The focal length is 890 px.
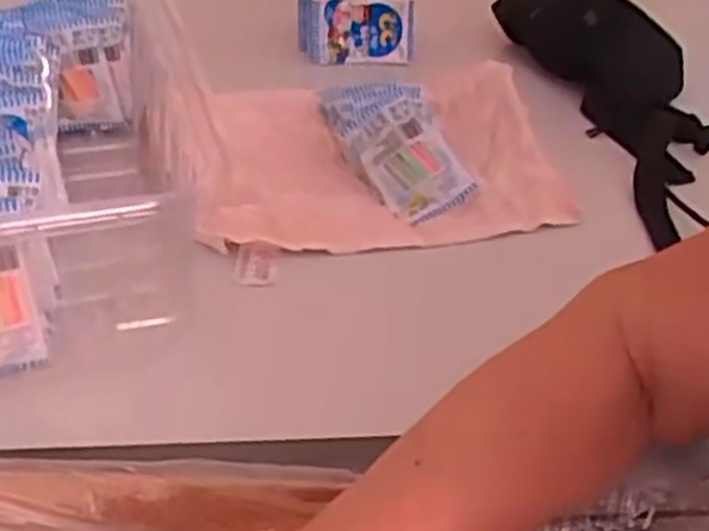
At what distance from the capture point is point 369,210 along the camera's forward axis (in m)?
0.705

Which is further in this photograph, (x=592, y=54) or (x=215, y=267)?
(x=592, y=54)

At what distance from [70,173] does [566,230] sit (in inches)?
15.87

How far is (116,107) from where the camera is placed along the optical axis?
0.772m

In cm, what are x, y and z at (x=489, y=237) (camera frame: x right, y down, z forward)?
(10.2, -2.1, 67.5)

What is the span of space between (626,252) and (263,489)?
372 mm

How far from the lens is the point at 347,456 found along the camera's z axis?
512 millimetres

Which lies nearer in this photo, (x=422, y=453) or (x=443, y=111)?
(x=422, y=453)

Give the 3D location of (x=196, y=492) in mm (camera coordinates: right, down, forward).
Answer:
(-80, 114, 453)

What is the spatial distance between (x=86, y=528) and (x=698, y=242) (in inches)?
12.95

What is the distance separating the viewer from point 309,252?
647mm

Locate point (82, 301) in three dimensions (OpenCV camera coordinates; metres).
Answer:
(-0.177, 0.023, 0.583)

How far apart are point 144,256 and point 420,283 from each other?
0.656 feet

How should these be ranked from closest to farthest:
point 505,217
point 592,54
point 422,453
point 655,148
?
point 422,453 → point 505,217 → point 655,148 → point 592,54

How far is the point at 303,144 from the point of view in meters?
0.744

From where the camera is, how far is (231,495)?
0.451 meters

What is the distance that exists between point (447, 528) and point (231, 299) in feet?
0.959

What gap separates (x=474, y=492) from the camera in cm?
37.1

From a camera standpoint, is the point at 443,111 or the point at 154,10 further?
the point at 443,111

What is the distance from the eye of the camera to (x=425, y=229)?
2.209ft

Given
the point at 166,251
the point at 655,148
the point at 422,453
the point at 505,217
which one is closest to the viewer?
the point at 422,453

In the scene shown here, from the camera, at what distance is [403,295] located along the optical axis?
66.3 cm

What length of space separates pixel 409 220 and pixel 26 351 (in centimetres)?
29.0
